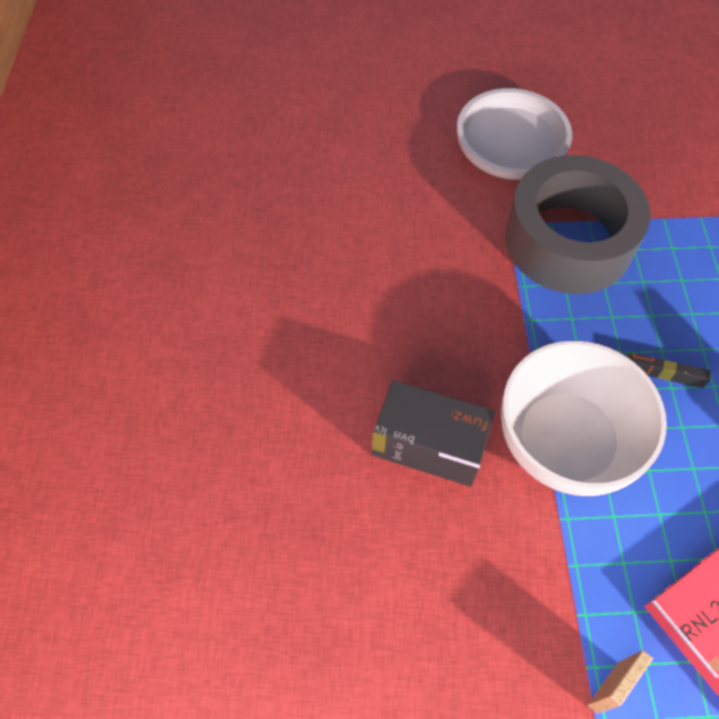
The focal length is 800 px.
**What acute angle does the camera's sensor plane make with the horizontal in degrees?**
29°

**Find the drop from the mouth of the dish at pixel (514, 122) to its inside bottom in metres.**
0.015 meters

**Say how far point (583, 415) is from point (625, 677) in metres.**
0.201 meters

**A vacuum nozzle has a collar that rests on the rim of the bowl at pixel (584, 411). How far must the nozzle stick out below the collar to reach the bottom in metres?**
0.045 meters

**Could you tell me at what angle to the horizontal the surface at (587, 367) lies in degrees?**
69°

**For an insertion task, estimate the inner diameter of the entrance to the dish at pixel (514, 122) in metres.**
0.097 meters

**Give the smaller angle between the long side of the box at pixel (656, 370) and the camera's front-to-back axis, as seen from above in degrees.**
77°

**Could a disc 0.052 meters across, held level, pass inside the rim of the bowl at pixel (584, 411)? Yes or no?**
yes

